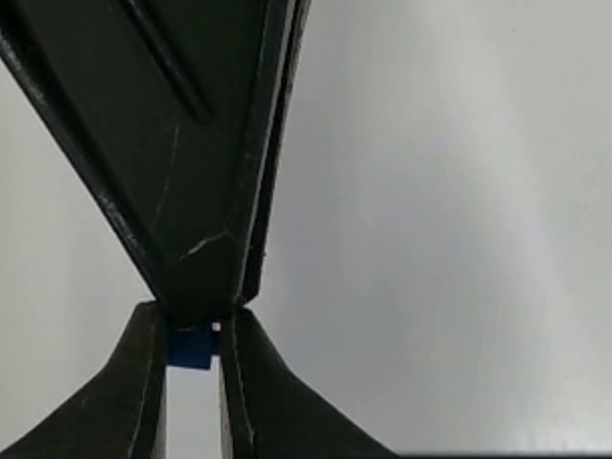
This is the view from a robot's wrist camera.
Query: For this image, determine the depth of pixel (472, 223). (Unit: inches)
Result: 13.5 in
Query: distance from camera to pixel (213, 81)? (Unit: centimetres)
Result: 13.4 cm
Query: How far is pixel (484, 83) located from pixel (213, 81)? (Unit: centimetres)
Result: 24.3 cm
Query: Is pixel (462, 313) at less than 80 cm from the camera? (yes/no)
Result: yes
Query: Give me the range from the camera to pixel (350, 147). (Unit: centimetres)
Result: 36.1 cm
